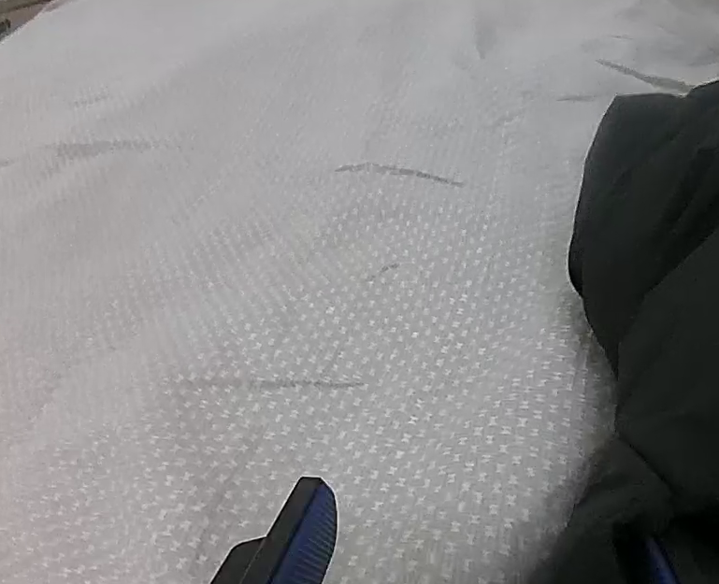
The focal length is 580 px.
the grey bed cover located at 204,235 distance from lens (metres) = 0.265
the point at 16,421 depth (from camera) (metres) = 0.198
depth reading for the point at 369,420 (metres) = 0.187
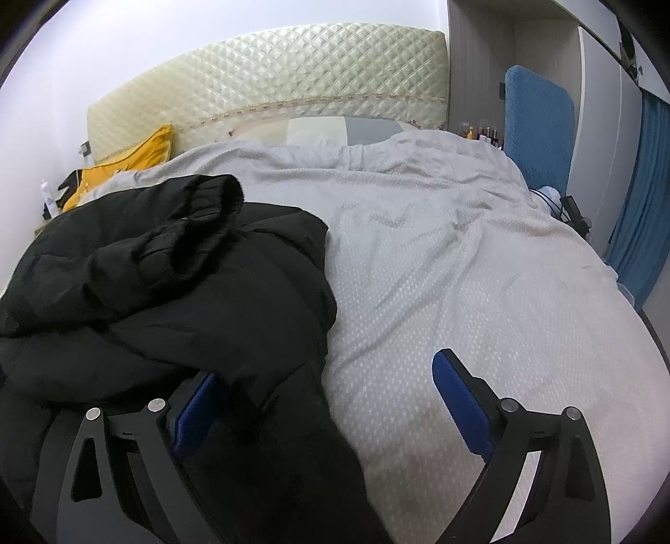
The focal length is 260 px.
the quilted cream headboard located at 268,83 distance from lens (metres) = 0.762
the cover located at 460,259 depth (from camera) (metres) = 0.276
depth reading for the jacket located at 167,268 (metres) = 0.120
